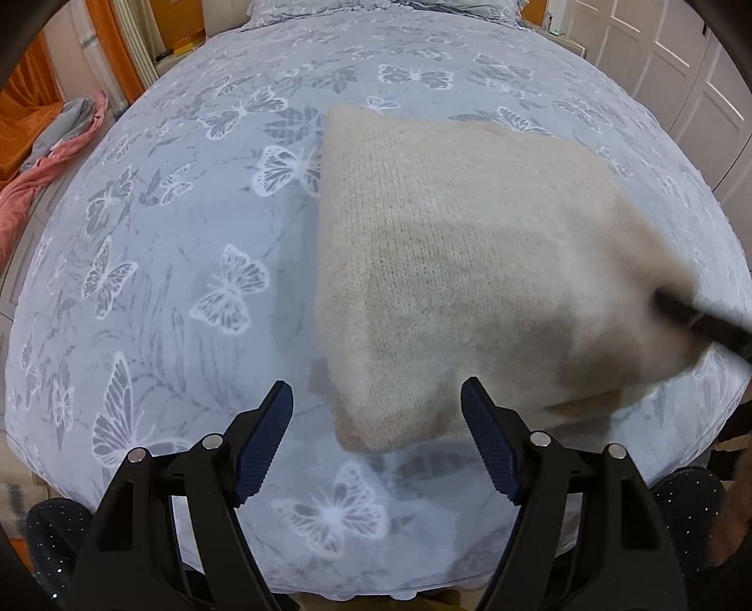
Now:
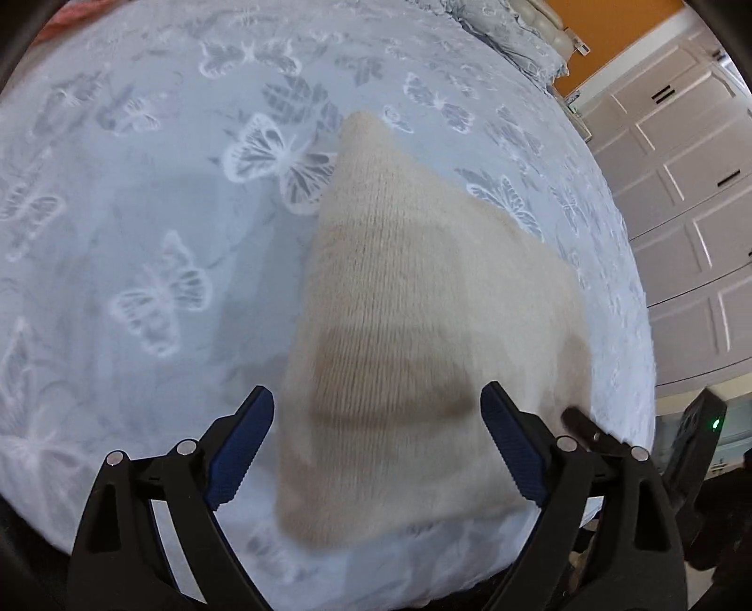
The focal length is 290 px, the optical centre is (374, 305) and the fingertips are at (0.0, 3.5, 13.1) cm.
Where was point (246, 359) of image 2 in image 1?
[305, 313]
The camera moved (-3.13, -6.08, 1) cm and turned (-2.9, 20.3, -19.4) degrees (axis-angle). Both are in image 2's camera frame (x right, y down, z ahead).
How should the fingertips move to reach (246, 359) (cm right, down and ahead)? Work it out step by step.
In image 1: (305, 313)
Lens distortion: small
Corrected for the turn = (305, 313) rotated by (2.9, -20.3, 19.4) degrees = (187, 252)
Shift in y = 252 - 359 = -107 px
Pixels from centre = 252 - 305 = -53 px
Depth = (focal length · move down - pixels from centre · move ahead) / shift = (290 · (-6.08) - (-53) · 1) / (-107) = (-1763.2 - (-53)) / (-107) = -1710.2 / (-107) = 16.0 cm
Right of the camera ≈ -7.8 cm
Down from the camera ≈ 3.2 cm
From the fingertips = (right, down, depth) - fingertips = (-7.8, 3.2, 16.0) - (0.0, 3.5, 13.1) = (-7.8, -0.3, 2.9) cm
Between the fingers? no
